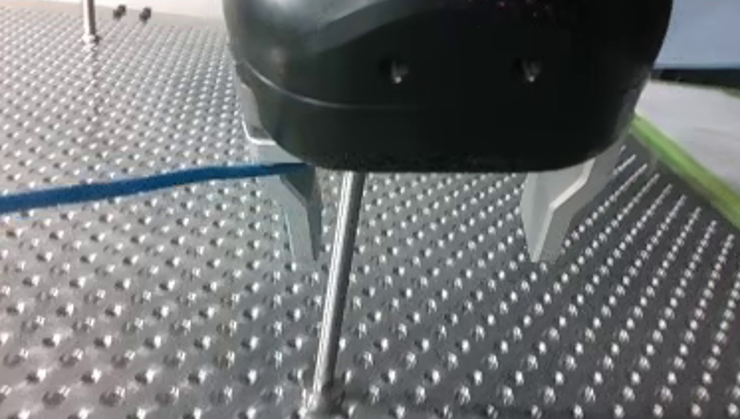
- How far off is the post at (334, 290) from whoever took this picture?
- 0.220 m
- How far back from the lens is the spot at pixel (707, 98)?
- 0.836 m
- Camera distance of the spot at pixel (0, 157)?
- 0.379 m
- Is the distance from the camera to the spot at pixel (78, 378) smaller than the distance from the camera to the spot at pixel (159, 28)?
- Yes
